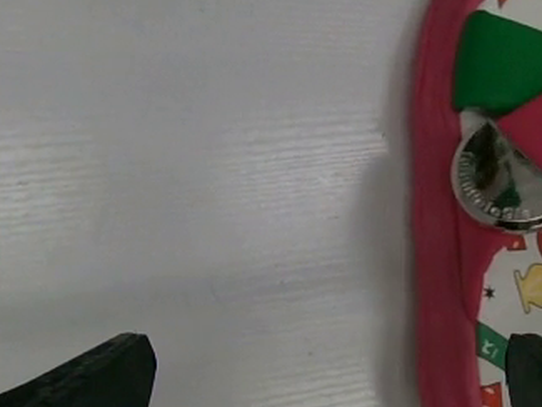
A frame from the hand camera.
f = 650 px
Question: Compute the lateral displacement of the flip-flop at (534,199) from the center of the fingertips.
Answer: right: 77 mm

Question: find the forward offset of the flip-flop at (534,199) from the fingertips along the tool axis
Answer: 102 mm

